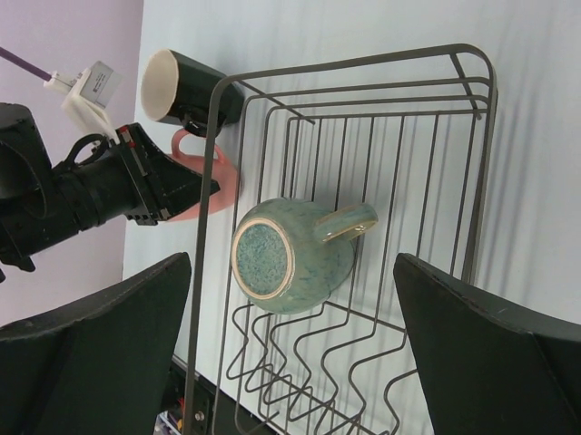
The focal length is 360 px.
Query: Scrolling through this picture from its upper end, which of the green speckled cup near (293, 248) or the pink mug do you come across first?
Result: the pink mug
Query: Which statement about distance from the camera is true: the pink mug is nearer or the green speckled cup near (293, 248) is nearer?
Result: the green speckled cup is nearer
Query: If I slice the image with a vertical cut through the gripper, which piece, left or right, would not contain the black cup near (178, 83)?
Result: right
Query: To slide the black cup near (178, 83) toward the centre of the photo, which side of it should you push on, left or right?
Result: left
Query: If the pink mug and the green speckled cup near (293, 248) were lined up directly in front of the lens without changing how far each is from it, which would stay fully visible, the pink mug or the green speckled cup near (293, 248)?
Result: the green speckled cup
